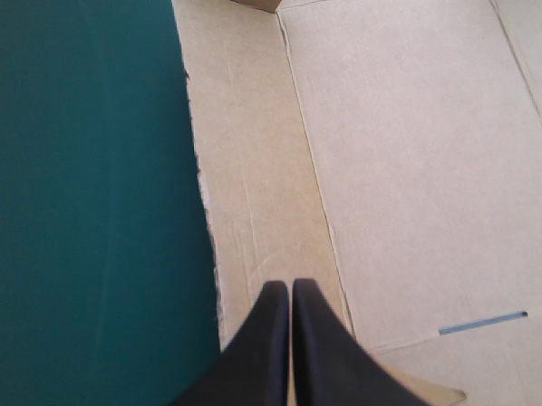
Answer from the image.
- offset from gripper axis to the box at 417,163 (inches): right by 3.9, down by 1.0
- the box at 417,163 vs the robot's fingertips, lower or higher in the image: higher
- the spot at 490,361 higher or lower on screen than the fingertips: lower
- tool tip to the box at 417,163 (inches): 9.7
